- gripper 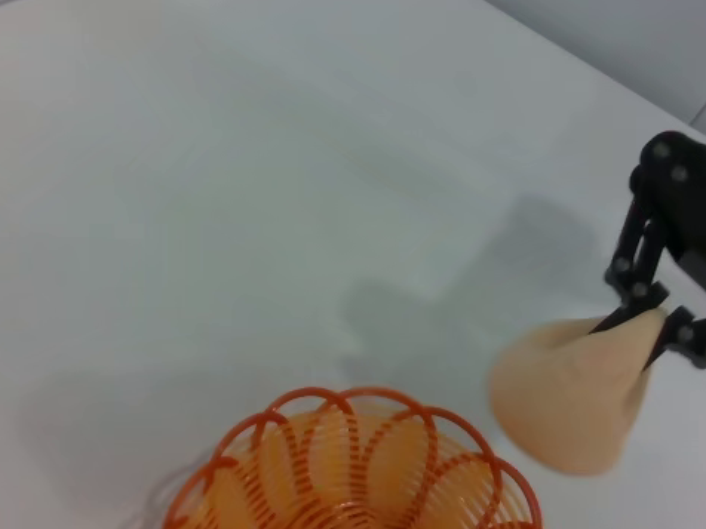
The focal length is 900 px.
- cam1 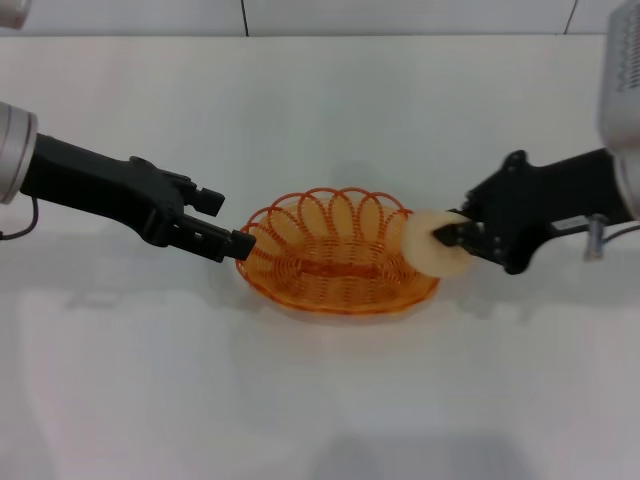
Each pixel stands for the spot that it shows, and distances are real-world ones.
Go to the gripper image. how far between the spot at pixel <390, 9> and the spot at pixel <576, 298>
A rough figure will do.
0.32 meters
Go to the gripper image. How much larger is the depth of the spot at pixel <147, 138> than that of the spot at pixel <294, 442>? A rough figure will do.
0.15 meters
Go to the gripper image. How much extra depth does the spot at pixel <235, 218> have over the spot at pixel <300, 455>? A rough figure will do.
0.13 meters
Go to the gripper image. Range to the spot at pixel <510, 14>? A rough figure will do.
0.87 meters
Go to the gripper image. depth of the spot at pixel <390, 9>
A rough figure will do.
0.76 meters
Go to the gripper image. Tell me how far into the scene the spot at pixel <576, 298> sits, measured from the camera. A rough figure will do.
0.56 meters
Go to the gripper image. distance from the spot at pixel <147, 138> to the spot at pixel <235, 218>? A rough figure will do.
0.07 meters
